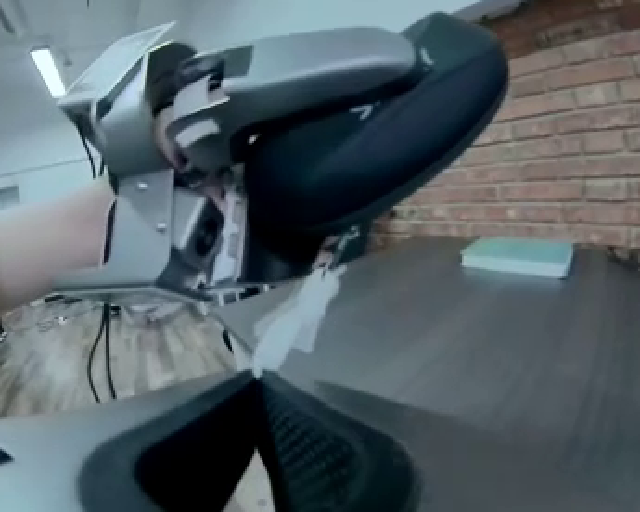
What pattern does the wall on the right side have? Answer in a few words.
Rows of bricks
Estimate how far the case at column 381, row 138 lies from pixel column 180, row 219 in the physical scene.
About 9.7 cm.
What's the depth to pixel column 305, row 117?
About 11.9 cm.
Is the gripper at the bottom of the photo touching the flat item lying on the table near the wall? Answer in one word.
No
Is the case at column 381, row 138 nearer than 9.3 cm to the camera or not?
No.
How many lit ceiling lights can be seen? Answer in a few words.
One light
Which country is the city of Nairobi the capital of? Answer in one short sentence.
Nairobi is the capital of Kenya.
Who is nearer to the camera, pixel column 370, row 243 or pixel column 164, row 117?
Pixel column 164, row 117.
